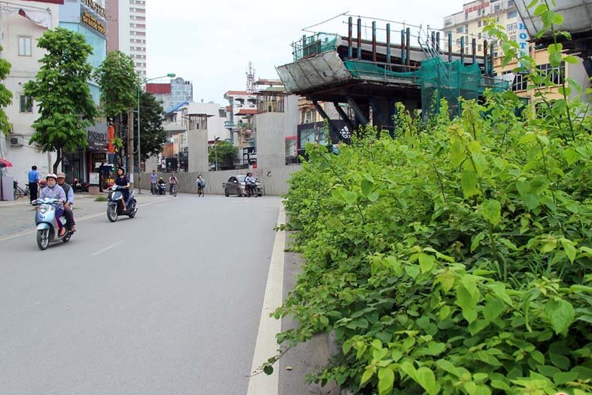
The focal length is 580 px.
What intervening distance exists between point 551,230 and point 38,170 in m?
35.5

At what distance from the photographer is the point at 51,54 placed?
23.3 m

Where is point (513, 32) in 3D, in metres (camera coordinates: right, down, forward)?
(24.17, -18.35, 64.95)

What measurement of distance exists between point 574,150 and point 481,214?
61 cm

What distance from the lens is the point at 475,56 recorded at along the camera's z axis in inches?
1442

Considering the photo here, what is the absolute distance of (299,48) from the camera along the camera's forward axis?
121 ft

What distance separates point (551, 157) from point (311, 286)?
6.58 ft

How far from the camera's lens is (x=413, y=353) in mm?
2516

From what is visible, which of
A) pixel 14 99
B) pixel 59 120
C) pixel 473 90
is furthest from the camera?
pixel 14 99

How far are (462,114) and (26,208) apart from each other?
24061 millimetres

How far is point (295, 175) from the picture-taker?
16896 millimetres

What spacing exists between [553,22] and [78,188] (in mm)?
39540

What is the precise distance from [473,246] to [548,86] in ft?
5.26

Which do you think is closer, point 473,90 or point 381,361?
point 381,361

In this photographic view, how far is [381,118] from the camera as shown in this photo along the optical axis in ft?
127

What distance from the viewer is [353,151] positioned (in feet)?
32.4

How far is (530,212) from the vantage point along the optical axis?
3440mm

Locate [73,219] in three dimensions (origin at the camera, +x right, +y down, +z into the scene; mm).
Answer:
(-4961, 500, 12992)

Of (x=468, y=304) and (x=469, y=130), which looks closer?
(x=468, y=304)

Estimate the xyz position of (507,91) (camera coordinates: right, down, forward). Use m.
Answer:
(1.63, -0.82, 4.49)

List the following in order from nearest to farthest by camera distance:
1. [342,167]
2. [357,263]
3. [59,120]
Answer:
[357,263] < [342,167] < [59,120]

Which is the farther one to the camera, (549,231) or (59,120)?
(59,120)

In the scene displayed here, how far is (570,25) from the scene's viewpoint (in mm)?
22117
